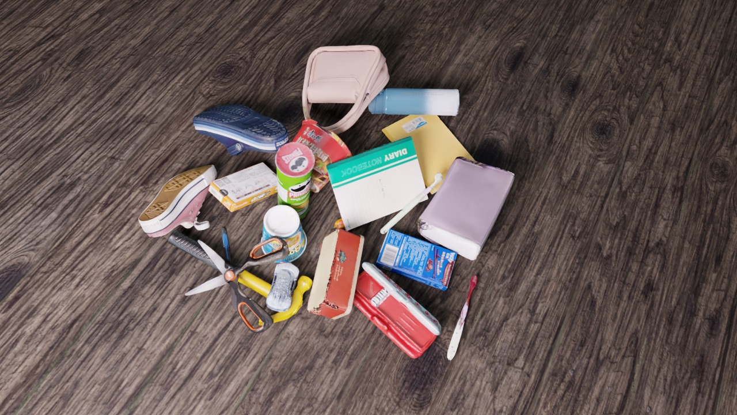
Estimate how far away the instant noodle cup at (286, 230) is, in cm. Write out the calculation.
Opposite edges: (283, 204), (283, 262)
Actual size ≈ 11.7 cm
Size in the image = 262 - 204 = 58 px
Focal length ≈ 530 px
Distance from the camera = focal length · actual size / size in the image = 530 · 11.7 / 58 = 106.9 cm
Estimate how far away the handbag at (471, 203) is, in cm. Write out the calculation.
Opposite edges: (485, 164), (444, 246)
Actual size ≈ 20.1 cm
Size in the image = √((485 - 444)² + (246 - 164)²) = 92 px
Distance from the camera = focal length · actual size / size in the image = 530 · 20.1 / 92 = 115.8 cm
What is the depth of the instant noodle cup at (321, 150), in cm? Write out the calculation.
Opposite edges: (347, 147), (310, 190)
Actual size ≈ 12.4 cm
Size in the image = √((347 - 310)² + (190 - 147)²) = 57 px
Distance from the camera = focal length · actual size / size in the image = 530 · 12.4 / 57 = 115.3 cm
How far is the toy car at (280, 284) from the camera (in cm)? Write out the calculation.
Opposite edges: (289, 262), (276, 311)
Actual size ≈ 10.0 cm
Size in the image = √((289 - 276)² + (311 - 262)²) = 51 px
Distance from the camera = focal length · actual size / size in the image = 530 · 10.0 / 51 = 103.9 cm
